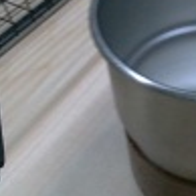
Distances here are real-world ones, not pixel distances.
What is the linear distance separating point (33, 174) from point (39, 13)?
0.337 feet

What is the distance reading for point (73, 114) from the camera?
21.9 centimetres

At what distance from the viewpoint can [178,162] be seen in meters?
0.137

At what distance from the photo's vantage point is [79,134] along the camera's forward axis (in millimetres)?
211

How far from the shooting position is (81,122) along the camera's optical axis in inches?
8.48

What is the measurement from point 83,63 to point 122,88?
116 mm

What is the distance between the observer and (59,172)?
20.0 cm

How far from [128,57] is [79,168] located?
0.057m

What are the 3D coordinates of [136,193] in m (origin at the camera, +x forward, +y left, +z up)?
(0.186, -0.017, -0.039)

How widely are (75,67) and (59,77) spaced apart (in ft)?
0.033

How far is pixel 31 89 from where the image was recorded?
234mm

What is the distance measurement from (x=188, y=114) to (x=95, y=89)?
0.116 metres

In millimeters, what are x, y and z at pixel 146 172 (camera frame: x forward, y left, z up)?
(161, -18, -27)

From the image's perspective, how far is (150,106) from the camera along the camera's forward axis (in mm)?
120

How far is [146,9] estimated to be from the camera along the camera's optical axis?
6.60 inches

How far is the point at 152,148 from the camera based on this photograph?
0.462 ft

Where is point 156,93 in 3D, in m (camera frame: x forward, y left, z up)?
(0.113, -0.015, 0.001)
